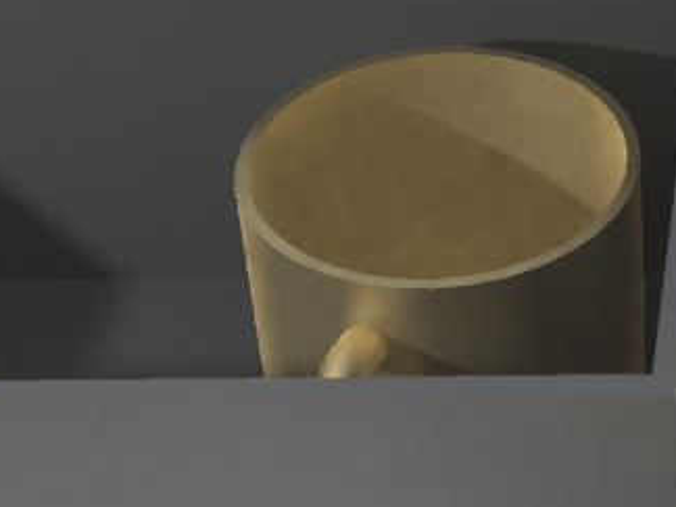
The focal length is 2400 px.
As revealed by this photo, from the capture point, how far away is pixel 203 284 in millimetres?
670

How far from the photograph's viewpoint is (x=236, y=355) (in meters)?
0.647

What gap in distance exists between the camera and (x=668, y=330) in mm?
390

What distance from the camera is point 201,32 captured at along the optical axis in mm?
608

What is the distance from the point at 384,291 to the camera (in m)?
0.509

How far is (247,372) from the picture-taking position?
0.642 metres

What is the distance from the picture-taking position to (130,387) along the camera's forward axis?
40.7cm

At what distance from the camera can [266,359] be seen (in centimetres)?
56.0
